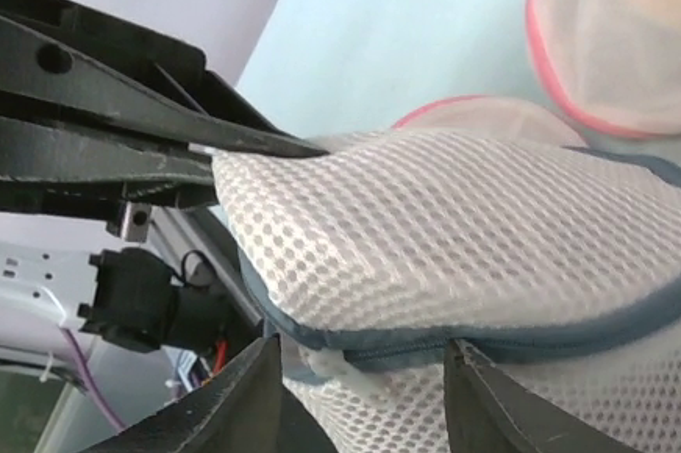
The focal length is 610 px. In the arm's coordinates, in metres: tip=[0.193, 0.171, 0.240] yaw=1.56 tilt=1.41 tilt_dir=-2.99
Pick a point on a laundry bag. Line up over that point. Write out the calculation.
Laundry bag: at (669, 5)
Going straight down, the gripper lands at: (361, 348)
Gap right in the picture ≈ 0.056 m
Gap up in the picture ≈ 0.219 m
Picture right, in the arm's axes = (cos(yaw), sin(yaw)) = (cos(1.56), sin(1.56)) = (0.011, 1.000)
Picture up, in the arm's axes = (-sin(yaw), cos(yaw)) = (-1.000, 0.011)
Move = gap right × picture right + gap up × picture up = 0.056 × (0.011, 1.000) + 0.219 × (-1.000, 0.011) = (-0.218, 0.058) m
Target = tip + move = (0.193, 0.171) + (-0.218, 0.058) = (-0.025, 0.229) m
Length of the move = √((-0.218)² + 0.058²) = 0.226 m
Lined up already (within 0.02 m)? 0.226 ≥ 0.02, so no
